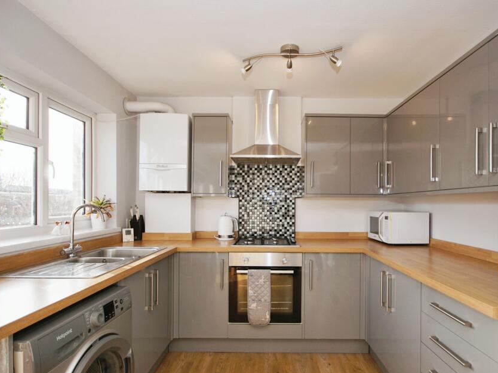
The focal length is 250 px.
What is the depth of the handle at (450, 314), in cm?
109.0
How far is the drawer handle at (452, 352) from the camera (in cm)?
106.7
